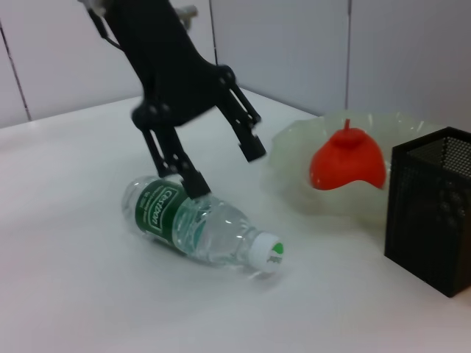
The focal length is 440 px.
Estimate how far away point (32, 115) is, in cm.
83.9
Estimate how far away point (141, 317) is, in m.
0.373
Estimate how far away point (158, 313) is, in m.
0.375
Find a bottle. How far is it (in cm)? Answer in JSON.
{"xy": [208, 229], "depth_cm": 40.0}
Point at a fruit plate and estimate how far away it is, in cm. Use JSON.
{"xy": [358, 200], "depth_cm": 44.4}
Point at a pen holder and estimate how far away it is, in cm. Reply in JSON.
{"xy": [429, 212], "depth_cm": 35.7}
